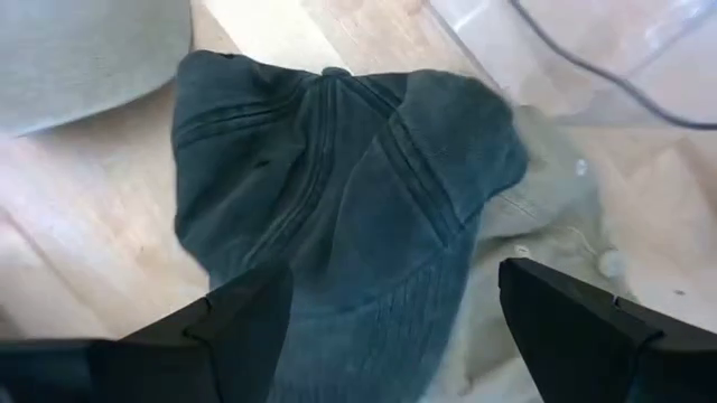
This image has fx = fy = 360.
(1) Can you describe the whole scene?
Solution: A gripper with two black fingers is above a light wood surface, where a dark cap with stitched seams lies partly over a beige cloth item. A smooth grey object is in the upper left corner. Something clear and plastic-looking is in the upper right, with a dark cable running across it.
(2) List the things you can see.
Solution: Dark cap, beige cloth item, black gripper fingers, grey object, dark cable, clear plastic-looking item, wooden surface.
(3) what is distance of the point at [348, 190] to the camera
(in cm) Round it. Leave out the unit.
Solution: 16
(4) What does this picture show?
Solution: A dark blue-green cap and a beige cloth item lie on a light wooden surface between two black gripper fingers.
